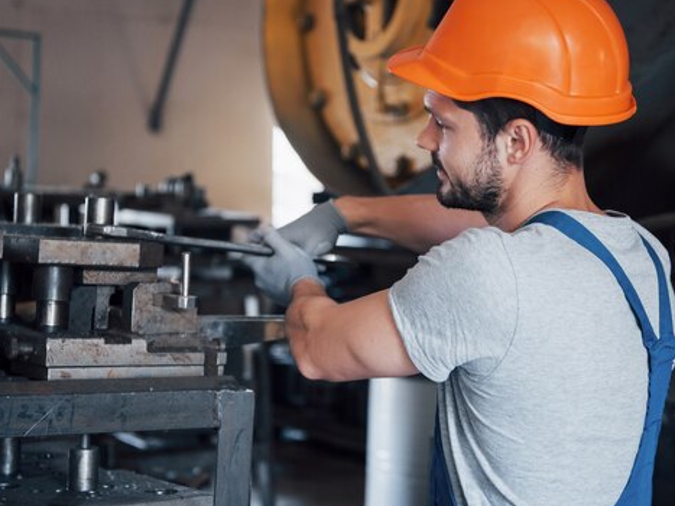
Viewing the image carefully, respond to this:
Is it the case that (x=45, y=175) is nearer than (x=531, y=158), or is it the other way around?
(x=531, y=158)

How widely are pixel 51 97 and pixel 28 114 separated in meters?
0.19

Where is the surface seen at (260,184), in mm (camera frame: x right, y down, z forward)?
(-554, -497, 8481)

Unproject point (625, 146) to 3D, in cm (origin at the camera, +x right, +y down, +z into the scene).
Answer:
(52, -19, 212)

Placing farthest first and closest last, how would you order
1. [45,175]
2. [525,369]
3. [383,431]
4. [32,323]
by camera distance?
[45,175] → [383,431] → [32,323] → [525,369]

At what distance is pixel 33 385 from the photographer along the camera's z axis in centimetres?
125

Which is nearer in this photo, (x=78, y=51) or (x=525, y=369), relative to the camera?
(x=525, y=369)

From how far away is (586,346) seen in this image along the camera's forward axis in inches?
48.7

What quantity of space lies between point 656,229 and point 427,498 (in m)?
0.70

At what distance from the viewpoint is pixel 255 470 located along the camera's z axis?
11.8 ft

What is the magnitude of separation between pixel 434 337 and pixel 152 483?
0.43 meters

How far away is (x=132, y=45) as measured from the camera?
8.03 meters

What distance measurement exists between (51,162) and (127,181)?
544 millimetres

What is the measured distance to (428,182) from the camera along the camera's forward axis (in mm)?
2232

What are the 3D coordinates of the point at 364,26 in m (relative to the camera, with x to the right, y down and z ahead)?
(0.06, -0.53, 2.72)

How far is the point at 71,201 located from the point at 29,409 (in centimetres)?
380

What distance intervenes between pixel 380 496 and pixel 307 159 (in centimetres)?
84

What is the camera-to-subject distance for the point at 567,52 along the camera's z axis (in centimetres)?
131

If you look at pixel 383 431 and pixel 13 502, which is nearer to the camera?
pixel 13 502

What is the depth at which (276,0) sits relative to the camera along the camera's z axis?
2.93 metres

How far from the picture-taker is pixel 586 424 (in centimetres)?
126

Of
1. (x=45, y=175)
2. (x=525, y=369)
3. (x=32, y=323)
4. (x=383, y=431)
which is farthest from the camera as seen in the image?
(x=45, y=175)

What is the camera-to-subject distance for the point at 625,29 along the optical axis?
2012mm
